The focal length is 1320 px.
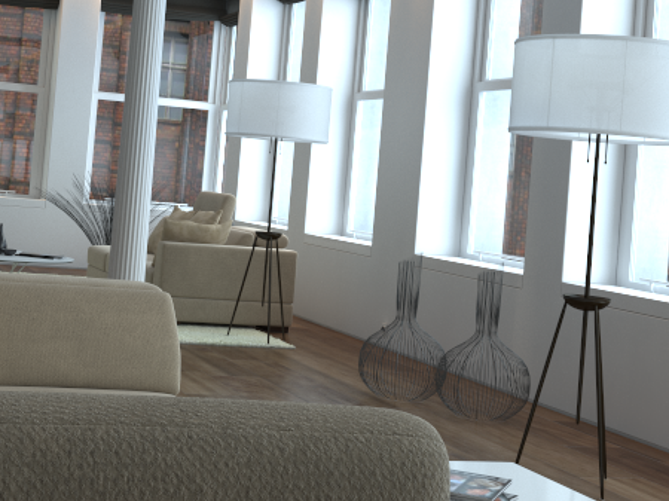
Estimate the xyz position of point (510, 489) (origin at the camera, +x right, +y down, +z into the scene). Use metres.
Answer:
(0.54, 0.74, 4.29)

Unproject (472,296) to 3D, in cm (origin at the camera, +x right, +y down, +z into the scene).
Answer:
(81, 27, 810)

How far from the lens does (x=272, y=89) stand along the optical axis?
27.8 ft

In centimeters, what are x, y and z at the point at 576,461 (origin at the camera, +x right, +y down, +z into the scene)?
(102, 89, 587)

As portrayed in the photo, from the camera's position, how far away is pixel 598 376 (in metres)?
5.23

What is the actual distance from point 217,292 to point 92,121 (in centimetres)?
500

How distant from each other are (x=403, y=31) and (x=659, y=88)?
434 cm

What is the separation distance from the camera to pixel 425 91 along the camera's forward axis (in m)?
8.81

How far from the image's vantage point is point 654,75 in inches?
196

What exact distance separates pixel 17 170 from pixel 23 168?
0.06 m

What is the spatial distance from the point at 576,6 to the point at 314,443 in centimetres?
663

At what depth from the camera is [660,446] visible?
640cm

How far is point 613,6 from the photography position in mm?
7199

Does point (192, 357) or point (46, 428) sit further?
point (192, 357)

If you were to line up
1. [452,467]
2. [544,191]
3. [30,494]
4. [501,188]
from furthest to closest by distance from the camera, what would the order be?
1. [501,188]
2. [544,191]
3. [452,467]
4. [30,494]

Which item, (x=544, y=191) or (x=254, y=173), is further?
(x=254, y=173)

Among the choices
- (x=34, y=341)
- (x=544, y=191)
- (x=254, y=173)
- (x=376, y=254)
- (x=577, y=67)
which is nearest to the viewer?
(x=34, y=341)

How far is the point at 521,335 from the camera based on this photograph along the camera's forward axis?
24.8ft

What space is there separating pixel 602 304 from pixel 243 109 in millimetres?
3812

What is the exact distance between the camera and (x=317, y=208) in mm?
10767

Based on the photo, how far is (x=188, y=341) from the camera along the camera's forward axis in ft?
27.6

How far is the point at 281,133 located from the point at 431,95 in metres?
1.07

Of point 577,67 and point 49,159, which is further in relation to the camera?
point 49,159
